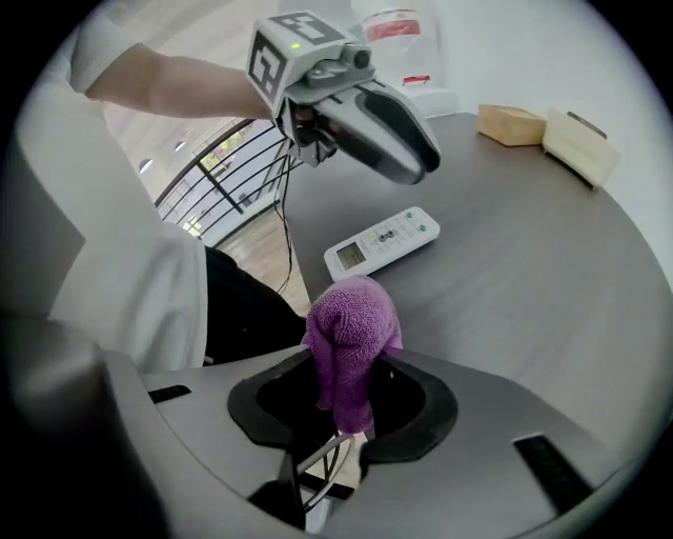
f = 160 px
> In this picture, how far from the camera is the purple cloth at (349, 338), in cm?
approx. 8.0 centimeters
> Which has the lower depth value, the surface at (357, 413) or the surface at (462, 183)?
the surface at (357, 413)
> Tell me the distance from the viewpoint to the surface at (309, 276). Give it in cm.
approx. 20.3 centimeters
> Find which of the surface at (439, 208) and the surface at (473, 348) lies farther from the camera.
the surface at (439, 208)
> Depth estimate for the surface at (315, 156), please. Give it in cm.
approx. 16.9 centimeters
> Distance of the surface at (381, 279) from the lens, in cm?
approx. 17.2 centimeters
> So how far is the surface at (473, 348) from the purple cloth at (349, 338), in cm?
approx. 12.4 centimeters
> The surface at (315, 156) from the surface at (439, 208), distance, in cm?
approx. 17.7 centimeters
